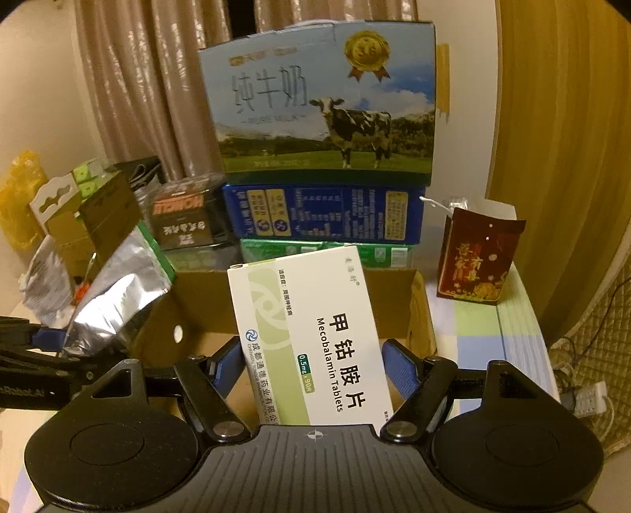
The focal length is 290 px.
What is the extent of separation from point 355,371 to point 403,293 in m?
0.256

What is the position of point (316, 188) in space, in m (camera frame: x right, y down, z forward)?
(0.007, -0.119, 0.397)

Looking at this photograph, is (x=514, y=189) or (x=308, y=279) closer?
(x=308, y=279)

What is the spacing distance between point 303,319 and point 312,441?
0.207ft

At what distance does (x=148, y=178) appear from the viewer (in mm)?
1389

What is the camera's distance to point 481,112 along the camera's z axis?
0.563 meters

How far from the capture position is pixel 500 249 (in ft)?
1.157

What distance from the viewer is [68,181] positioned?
3.789 feet

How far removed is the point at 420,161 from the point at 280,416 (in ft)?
1.085

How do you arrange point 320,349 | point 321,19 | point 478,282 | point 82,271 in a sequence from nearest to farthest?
1. point 320,349
2. point 321,19
3. point 478,282
4. point 82,271

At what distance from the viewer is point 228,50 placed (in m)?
0.278

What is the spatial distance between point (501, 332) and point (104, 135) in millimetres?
2240

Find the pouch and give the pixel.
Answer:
(118, 292)

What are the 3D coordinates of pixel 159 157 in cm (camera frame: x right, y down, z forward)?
(-90.6, -69.7, 149.2)

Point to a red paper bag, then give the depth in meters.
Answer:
(477,260), 0.380 meters

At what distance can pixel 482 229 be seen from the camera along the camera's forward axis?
34.5cm

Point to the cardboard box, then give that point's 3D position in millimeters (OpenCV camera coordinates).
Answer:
(417,308), at (116, 37, 308)

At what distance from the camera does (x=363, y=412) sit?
4.30 inches

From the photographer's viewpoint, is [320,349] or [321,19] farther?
[321,19]

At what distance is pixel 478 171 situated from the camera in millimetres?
670
